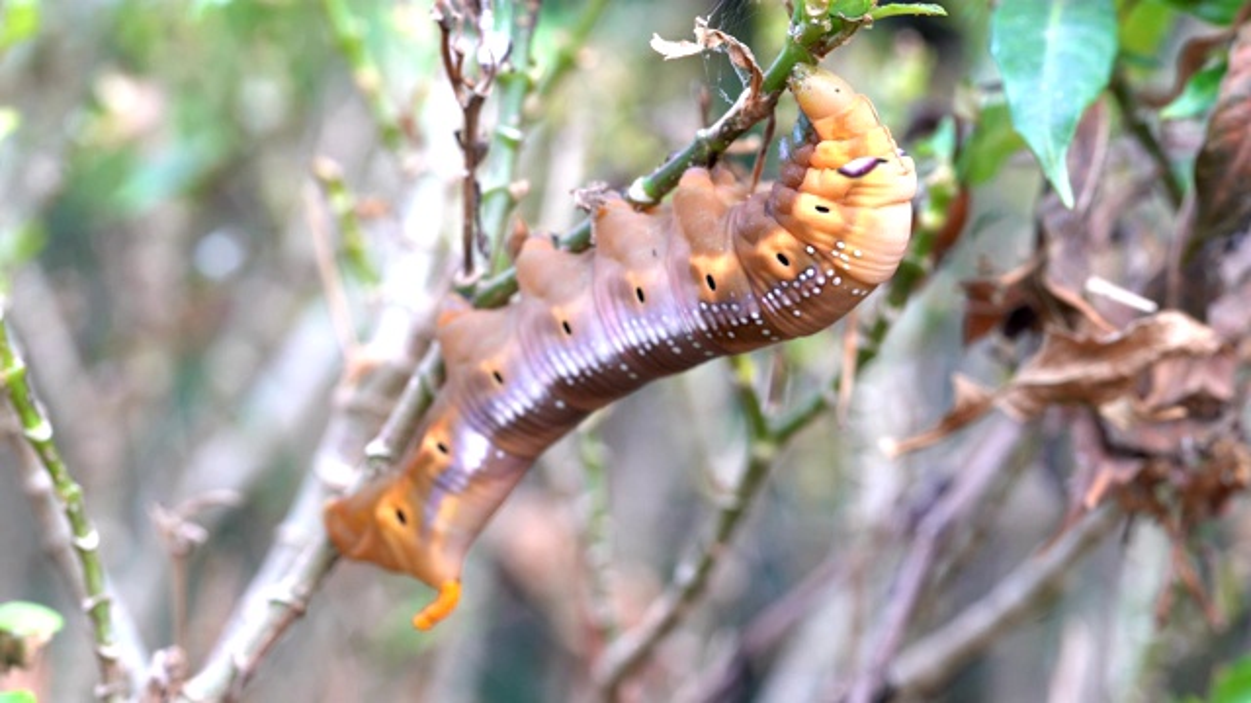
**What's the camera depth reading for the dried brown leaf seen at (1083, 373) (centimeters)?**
In this image, the depth of the dried brown leaf seen at (1083, 373) is roughly 26.0cm.

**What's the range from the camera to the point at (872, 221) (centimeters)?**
Seen from the camera, the point at (872, 221) lies at a depth of 21.5cm.

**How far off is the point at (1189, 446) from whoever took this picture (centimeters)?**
From where the picture was taken, the point at (1189, 446) is about 27.7cm away.

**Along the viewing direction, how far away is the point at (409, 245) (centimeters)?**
Seen from the camera, the point at (409, 245) lies at a depth of 32.5cm.

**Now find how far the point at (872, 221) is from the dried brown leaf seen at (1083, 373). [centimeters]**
As the crow flies, the dried brown leaf seen at (1083, 373) to the point at (872, 221) is 5.8cm.

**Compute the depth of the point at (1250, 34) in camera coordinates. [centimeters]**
From the viewpoint of this photo, the point at (1250, 34) is 25.4cm away.

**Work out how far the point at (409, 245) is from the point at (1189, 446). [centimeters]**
The point at (409, 245) and the point at (1189, 446) sit about 12.6cm from each other.

